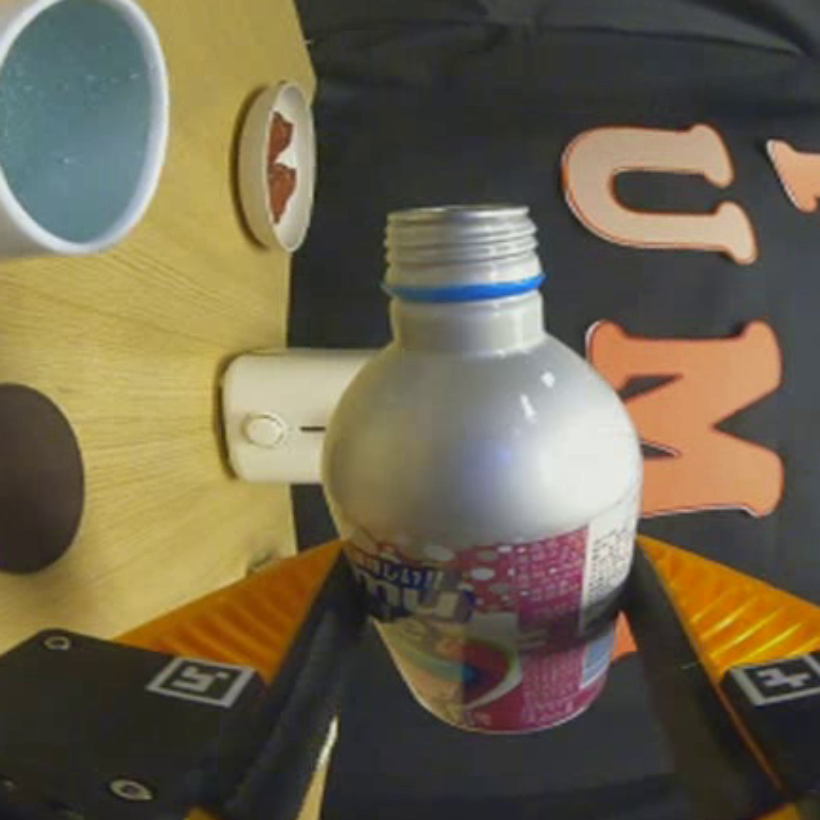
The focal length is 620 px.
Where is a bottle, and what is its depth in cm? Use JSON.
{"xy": [483, 438], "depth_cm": 10.4}
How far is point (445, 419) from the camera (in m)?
0.105
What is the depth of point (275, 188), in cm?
58.9
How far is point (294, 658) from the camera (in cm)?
9.2
